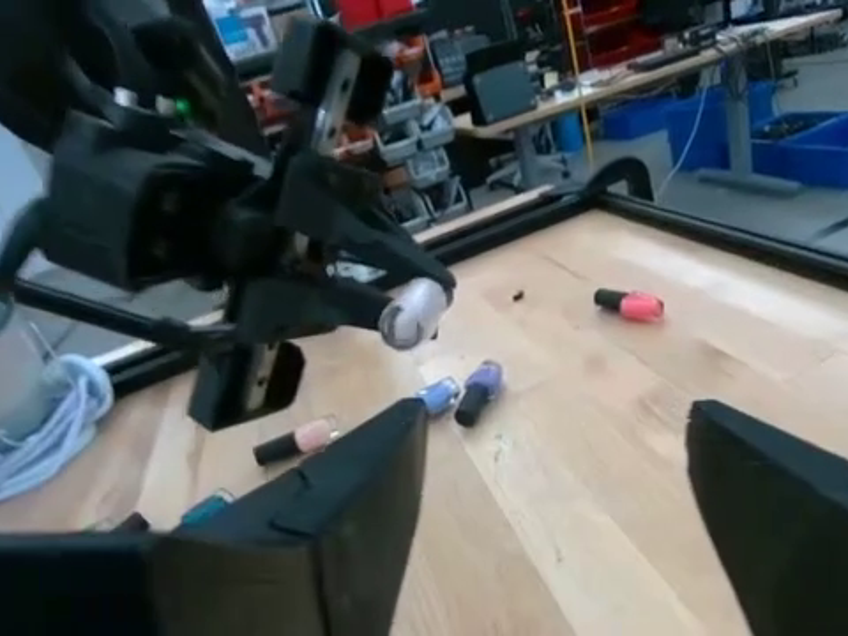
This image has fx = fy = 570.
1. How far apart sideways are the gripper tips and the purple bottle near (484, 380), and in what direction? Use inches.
0.8 in to the left.
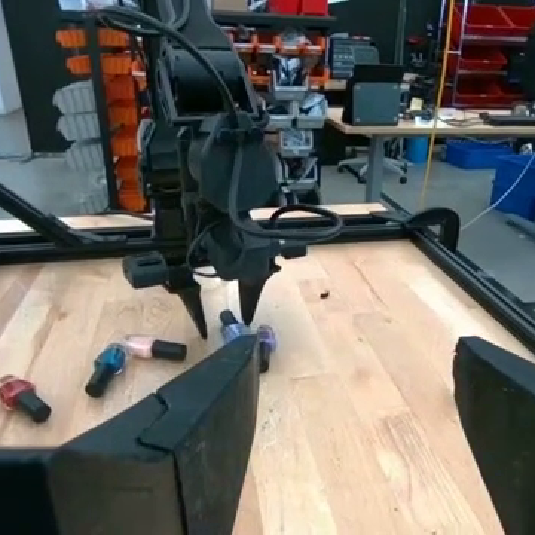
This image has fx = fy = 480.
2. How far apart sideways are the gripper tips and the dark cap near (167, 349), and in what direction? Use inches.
5.7 in to the left.
